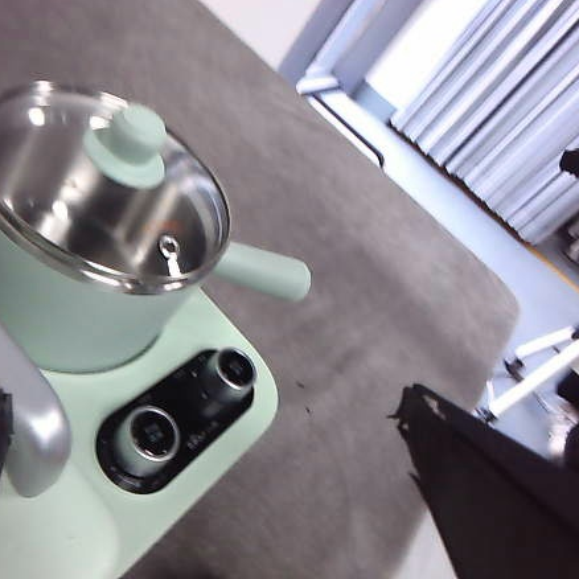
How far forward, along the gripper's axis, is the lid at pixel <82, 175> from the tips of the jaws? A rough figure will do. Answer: 22 centimetres
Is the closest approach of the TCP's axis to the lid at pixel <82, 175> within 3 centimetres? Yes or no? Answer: no
